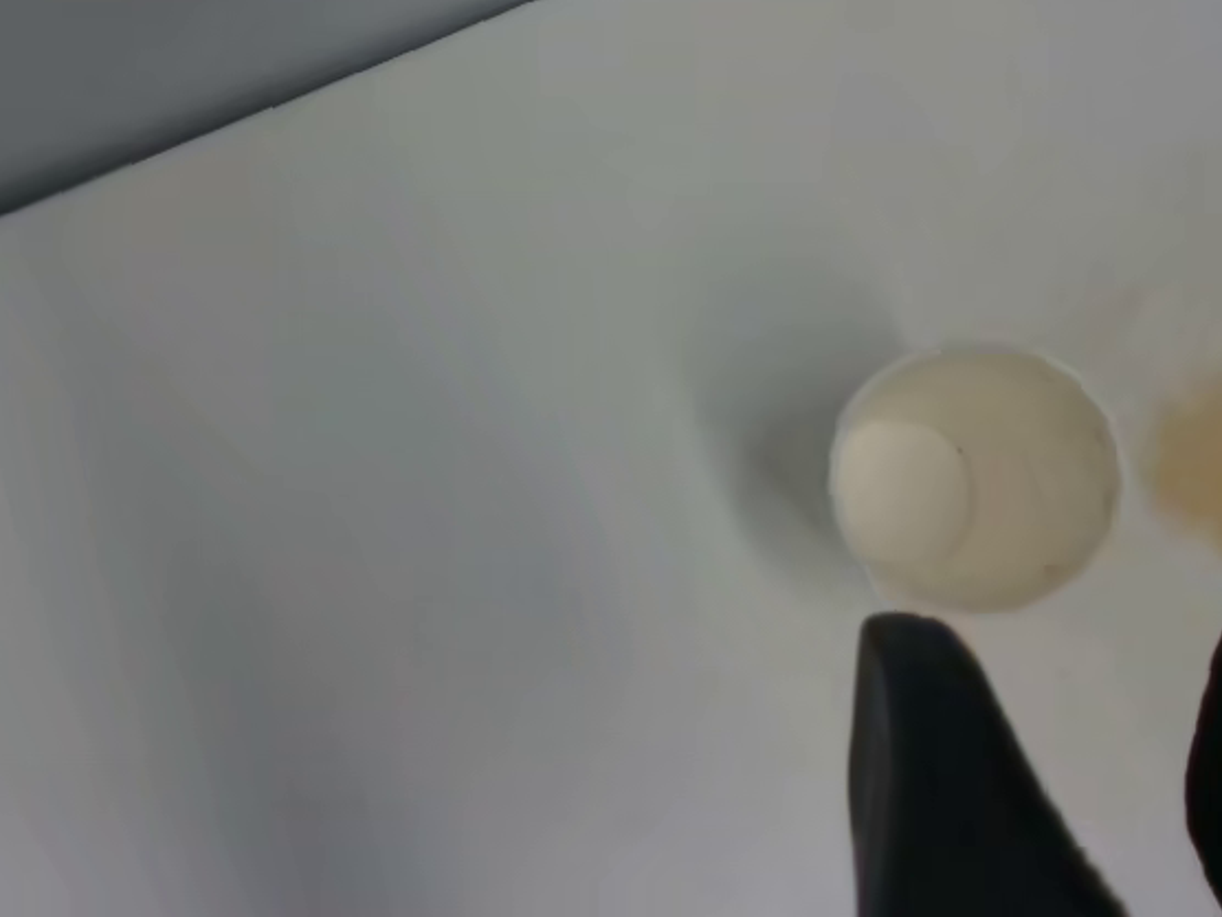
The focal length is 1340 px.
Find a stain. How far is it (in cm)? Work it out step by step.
Location: (1201, 467)
Opposite edges: (1201, 383), (1201, 535)
Size in pixels = 535 - 383 = 152 px
True size ≈ 6.0 cm
Depth = focal length * true size / size in pixels = 1340 * 6.0 / 152 = 52.9 cm
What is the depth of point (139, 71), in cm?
51.3
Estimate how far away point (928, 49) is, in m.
0.561
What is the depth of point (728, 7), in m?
0.563
